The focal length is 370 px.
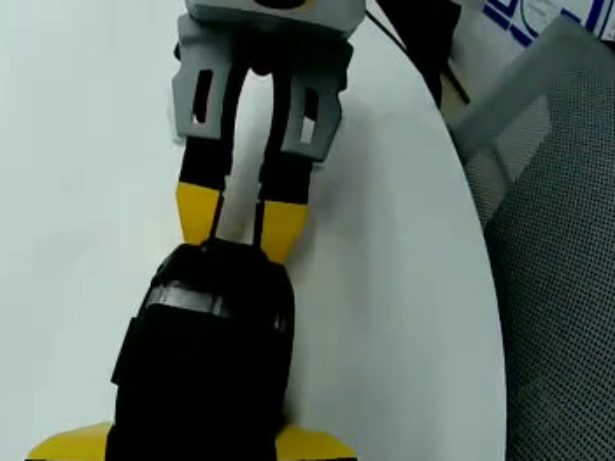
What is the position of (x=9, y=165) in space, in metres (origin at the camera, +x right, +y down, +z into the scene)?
(-0.203, -0.050, 0.195)

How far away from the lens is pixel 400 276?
8.47 inches

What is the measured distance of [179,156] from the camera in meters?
0.232

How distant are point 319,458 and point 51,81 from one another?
0.358 metres

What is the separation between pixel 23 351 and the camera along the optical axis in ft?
0.431

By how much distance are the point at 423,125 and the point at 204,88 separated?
0.232 m

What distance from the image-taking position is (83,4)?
0.403 m

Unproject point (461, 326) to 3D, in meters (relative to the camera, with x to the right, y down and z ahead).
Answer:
(0.095, 0.055, 0.205)

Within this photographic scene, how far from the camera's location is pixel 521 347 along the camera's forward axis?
10.25 inches

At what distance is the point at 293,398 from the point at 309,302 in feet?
0.167

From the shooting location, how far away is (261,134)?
265 mm

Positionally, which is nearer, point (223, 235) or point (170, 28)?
point (223, 235)

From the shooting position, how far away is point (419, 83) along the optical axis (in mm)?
394

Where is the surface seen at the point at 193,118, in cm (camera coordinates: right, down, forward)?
(-5.2, -5.4, 16.4)

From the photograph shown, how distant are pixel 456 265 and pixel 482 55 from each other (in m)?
2.170

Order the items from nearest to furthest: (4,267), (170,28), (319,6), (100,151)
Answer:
(319,6) → (4,267) → (100,151) → (170,28)

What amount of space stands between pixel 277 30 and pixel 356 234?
4.88 inches

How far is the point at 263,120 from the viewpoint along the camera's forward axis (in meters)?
0.276

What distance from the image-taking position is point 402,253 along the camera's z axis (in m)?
0.226

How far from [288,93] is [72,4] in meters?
0.485

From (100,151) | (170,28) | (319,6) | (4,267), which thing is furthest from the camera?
(170,28)

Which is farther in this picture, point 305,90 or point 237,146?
point 237,146
